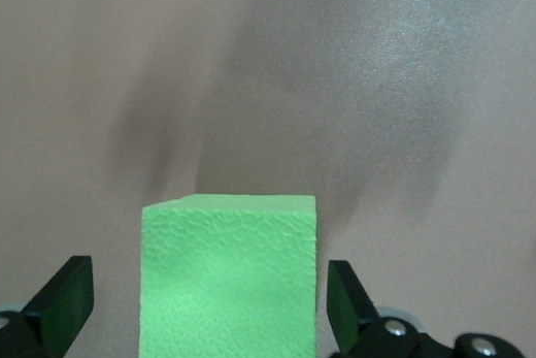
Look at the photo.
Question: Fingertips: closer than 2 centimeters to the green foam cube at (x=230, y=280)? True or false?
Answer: False.

